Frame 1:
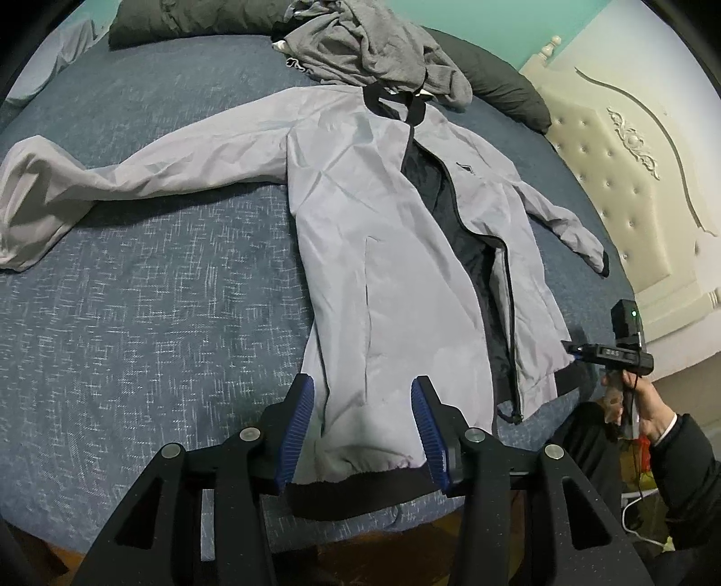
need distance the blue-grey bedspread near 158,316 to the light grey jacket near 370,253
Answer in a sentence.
That's roughly 21.5 centimeters.
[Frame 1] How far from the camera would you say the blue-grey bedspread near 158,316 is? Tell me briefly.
Depth: 19.7 centimeters.
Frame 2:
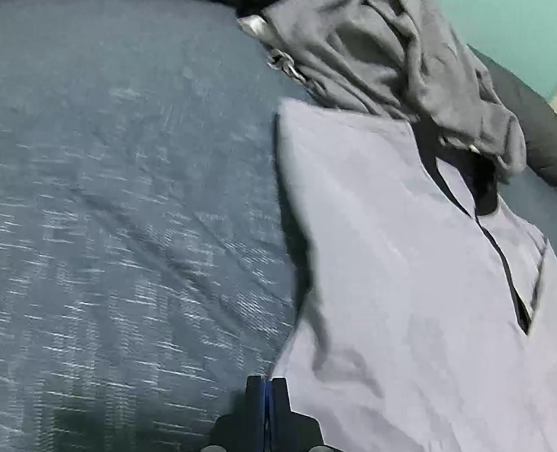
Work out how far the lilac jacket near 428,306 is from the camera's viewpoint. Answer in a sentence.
I'd say 18.7 centimeters.
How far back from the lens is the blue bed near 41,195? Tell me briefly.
Estimated at 14.7 centimeters.
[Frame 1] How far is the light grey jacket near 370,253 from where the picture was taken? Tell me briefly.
Somewhere near 28.0 centimeters.
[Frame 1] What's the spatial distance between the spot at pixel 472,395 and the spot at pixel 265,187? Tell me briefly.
Somewhere around 32.4 centimeters.
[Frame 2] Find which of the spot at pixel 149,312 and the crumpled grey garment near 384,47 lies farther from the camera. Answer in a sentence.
The farther one is the crumpled grey garment near 384,47.
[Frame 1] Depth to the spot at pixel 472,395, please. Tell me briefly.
25.9 centimeters or so.
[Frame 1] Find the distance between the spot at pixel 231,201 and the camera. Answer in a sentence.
The spot at pixel 231,201 sits about 26.6 centimeters away.
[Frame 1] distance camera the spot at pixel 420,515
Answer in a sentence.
The spot at pixel 420,515 sits about 20.7 centimeters away.
